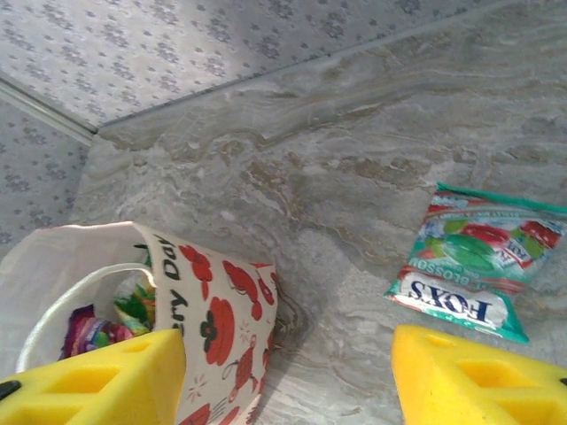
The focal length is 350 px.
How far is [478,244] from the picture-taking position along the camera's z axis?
0.338m

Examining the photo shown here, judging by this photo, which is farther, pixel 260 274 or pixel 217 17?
pixel 217 17

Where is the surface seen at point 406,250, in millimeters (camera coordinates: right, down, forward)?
(144, 44, 409)

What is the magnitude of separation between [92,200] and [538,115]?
2.596 ft

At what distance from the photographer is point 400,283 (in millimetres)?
370

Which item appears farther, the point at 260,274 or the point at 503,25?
the point at 503,25

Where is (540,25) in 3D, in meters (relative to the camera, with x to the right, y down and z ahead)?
(0.316, -0.232, 0.424)

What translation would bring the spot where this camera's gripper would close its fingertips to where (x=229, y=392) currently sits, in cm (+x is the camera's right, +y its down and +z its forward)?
(-5.2, 12.9, 22.1)

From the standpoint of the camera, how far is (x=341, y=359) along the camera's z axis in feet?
1.315

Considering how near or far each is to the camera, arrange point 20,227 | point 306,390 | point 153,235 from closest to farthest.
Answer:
point 153,235, point 306,390, point 20,227

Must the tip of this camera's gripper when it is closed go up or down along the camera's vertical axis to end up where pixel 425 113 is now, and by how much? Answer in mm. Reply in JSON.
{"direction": "up", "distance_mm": 166}

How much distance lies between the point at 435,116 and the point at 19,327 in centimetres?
52.3

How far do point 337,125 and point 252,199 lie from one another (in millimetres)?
170

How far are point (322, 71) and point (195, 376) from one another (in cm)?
48.6

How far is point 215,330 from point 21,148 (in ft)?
2.393

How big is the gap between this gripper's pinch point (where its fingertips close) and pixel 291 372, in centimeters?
36.5

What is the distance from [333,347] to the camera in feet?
1.344

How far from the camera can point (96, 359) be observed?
72mm

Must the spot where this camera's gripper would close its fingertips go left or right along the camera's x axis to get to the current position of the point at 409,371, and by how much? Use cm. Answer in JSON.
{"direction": "right", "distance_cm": 2.9}

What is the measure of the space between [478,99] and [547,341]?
11.16 inches

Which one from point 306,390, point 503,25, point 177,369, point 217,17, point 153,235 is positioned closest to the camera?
point 177,369

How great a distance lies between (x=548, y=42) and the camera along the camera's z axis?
0.413m

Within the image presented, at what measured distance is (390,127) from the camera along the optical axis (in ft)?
1.548

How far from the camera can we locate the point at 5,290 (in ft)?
1.058

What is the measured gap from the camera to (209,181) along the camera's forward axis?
1.959 ft

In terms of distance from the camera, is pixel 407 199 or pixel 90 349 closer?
pixel 90 349

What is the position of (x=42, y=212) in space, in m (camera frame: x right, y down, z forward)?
(-0.543, -0.002, 0.767)
